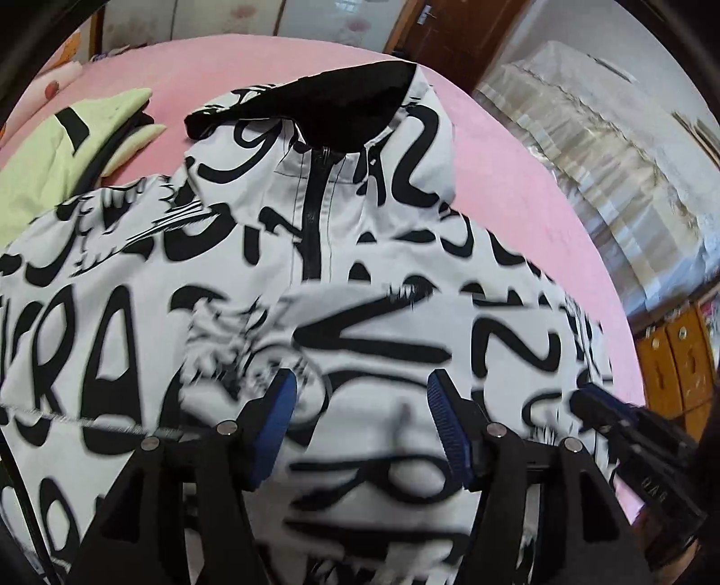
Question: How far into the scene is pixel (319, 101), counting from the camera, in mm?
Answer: About 193 mm.

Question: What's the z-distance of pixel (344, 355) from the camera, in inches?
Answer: It's roughly 6.2 in from the lens.

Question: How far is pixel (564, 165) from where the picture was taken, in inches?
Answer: 30.4 in, roughly.

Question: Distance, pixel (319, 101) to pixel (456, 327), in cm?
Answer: approx 22.2 cm

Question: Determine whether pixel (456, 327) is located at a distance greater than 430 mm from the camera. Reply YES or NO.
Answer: NO

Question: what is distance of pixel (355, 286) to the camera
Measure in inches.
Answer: Estimated at 7.0 in.

